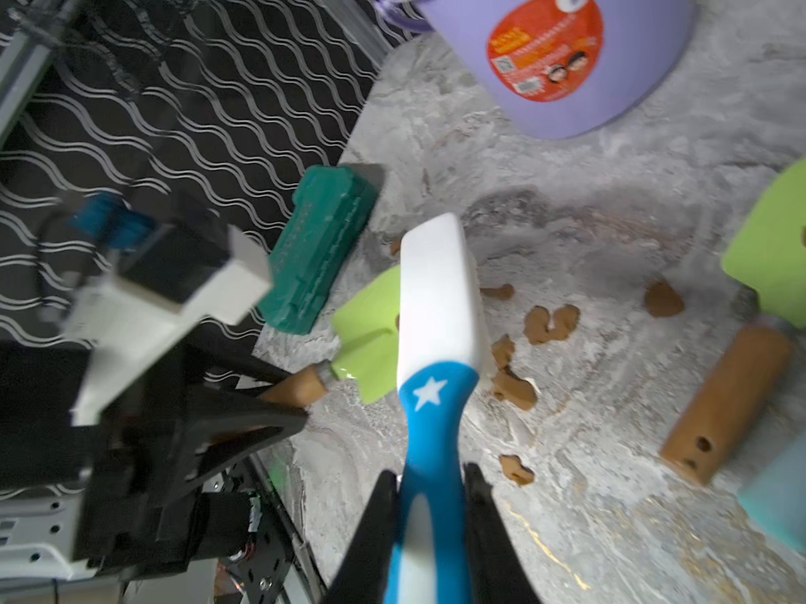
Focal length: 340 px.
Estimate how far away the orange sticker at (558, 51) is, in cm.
23.4
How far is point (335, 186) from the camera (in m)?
0.49
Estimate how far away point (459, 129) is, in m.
0.43
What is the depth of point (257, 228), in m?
0.65
